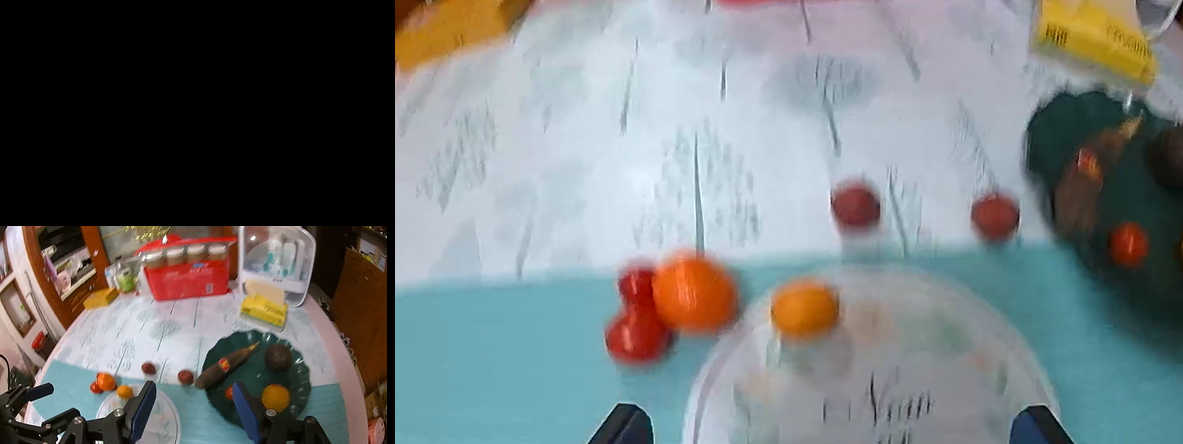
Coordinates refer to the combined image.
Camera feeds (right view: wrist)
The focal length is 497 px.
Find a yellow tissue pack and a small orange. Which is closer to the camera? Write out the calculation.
Yellow tissue pack: pixel (1095, 34), depth ≈ 39.0 cm
Small orange: pixel (803, 309), depth ≈ 25.2 cm
Compare the depths: 25.2 < 39.0
Closer: small orange
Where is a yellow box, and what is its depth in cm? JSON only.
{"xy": [458, 21], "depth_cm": 39.7}
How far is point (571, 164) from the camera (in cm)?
33.2
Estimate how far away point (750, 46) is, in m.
0.416
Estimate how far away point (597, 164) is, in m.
0.332
